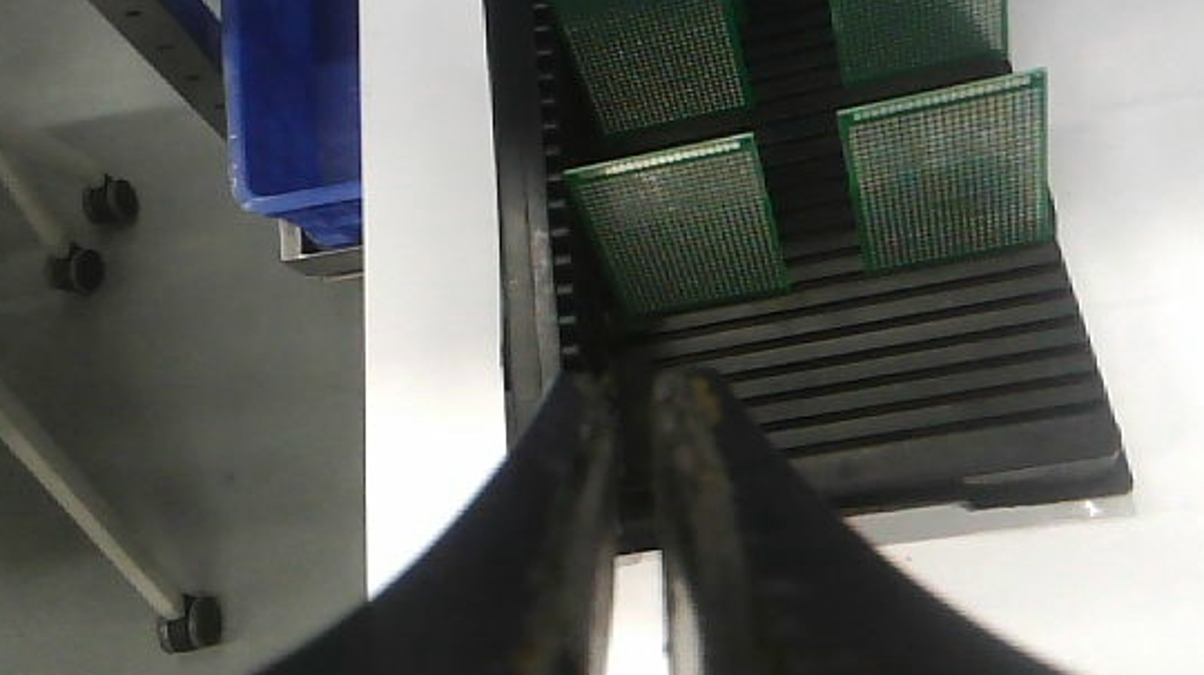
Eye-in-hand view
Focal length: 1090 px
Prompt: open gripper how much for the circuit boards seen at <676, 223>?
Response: roughly 5.8 centimetres

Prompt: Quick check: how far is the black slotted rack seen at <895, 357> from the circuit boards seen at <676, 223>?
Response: roughly 8.5 centimetres

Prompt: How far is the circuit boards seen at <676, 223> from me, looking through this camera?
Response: roughly 35.2 centimetres

